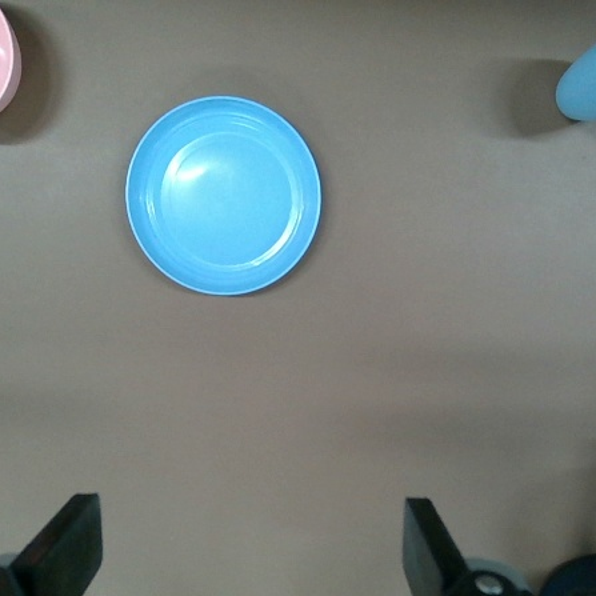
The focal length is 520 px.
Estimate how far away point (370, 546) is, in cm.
61.8
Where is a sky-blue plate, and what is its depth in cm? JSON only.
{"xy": [223, 196], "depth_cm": 54.2}
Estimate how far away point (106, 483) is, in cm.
60.2
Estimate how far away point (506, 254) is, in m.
0.56
